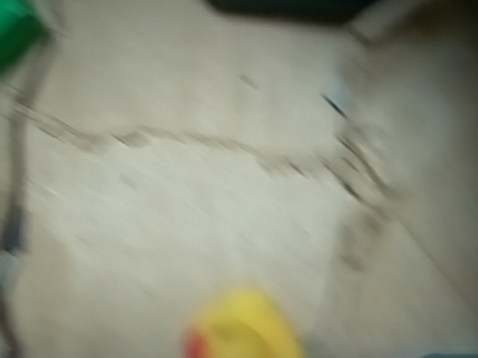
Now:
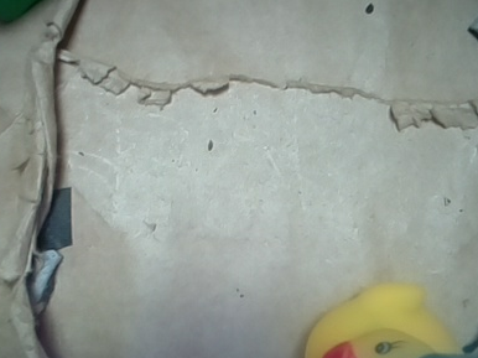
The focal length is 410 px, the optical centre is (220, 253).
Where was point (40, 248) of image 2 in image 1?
[2, 253]
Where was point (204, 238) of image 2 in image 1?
[122, 250]
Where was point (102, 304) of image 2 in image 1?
[45, 295]
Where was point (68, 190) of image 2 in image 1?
[25, 211]
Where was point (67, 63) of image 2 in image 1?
[27, 117]
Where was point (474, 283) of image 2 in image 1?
[317, 290]
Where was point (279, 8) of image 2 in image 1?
[185, 80]
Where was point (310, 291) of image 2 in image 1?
[196, 291]
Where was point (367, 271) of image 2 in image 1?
[238, 279]
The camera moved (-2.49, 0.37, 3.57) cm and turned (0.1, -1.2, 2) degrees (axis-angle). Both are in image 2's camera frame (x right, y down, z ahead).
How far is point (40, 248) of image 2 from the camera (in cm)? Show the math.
In image 1: (2, 253)
Lens distortion: small
Without the rotation = (2, 253) rotated by (-0.1, 1.2, -2) degrees = (13, 261)
Disparity in x = 13 - 40 = -27 px
Pixels from centre = 13 - 220 = -207 px
Depth = (focal length * move right - pixels from centre * move ahead) / disparity = (410 * (-2.49) - (-207) * 3.57) / (-27) = (-1020.9 - (-738.99)) / (-27) = -281.91 / (-27) = 10.4 cm
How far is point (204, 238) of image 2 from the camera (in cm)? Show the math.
In image 1: (122, 250)
Lens distortion: small
Without the rotation = (122, 250) rotated by (-0.1, 1.2, -2) degrees = (131, 254)
Disparity in x = 131 - 204 = -73 px
Pixels from centre = 131 - 220 = -89 px
Depth = (focal length * move right - pixels from centre * move ahead) / disparity = (410 * (-2.49) - (-89) * 3.57) / (-73) = (-1020.9 - (-317.73)) / (-73) = -703.17 / (-73) = 9.6 cm
